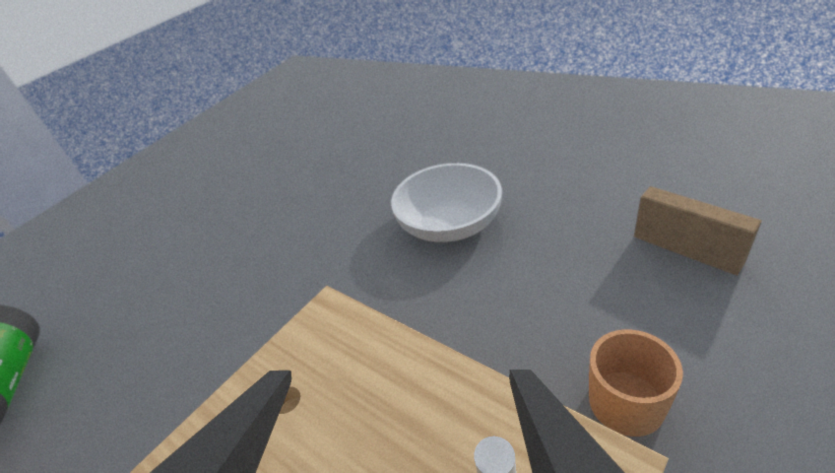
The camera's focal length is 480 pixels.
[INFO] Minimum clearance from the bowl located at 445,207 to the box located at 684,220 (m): 0.089 m
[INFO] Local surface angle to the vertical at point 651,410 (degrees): 2 degrees
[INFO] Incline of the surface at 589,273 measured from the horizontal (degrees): 0 degrees
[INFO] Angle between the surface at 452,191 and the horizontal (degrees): 34 degrees
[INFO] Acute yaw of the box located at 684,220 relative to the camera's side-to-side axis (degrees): 44 degrees
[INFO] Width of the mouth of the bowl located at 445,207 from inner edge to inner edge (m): 0.076 m
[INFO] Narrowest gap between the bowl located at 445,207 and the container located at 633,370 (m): 0.119 m
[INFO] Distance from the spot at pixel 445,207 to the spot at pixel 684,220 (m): 0.165 m
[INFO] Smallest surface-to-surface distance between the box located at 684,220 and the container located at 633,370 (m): 0.093 m
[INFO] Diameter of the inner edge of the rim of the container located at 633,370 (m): 0.034 m
